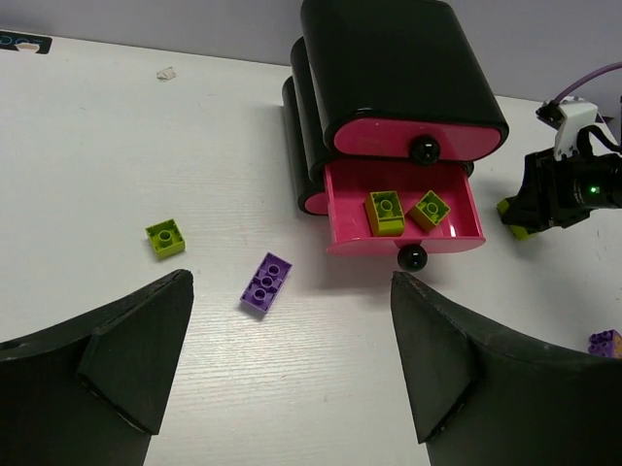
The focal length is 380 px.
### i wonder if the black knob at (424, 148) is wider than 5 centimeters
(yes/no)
No

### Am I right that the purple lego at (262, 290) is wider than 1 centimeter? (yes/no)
Yes

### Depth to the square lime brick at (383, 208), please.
Roughly 41.9 centimeters

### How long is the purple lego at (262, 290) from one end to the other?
Roughly 6.0 centimeters

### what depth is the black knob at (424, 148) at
Roughly 36.4 centimeters

